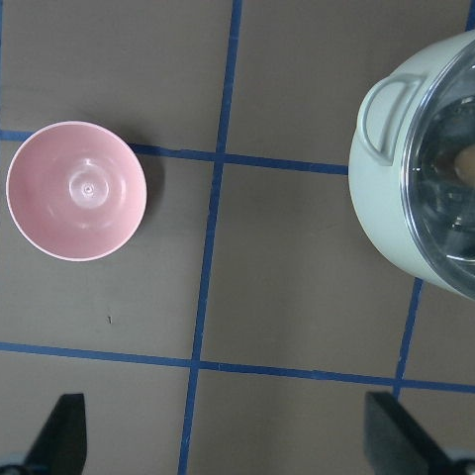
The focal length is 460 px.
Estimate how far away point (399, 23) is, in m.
0.464
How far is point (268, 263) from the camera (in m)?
0.509
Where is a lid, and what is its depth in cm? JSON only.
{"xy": [451, 178], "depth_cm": 44.4}
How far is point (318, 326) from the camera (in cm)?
52.2
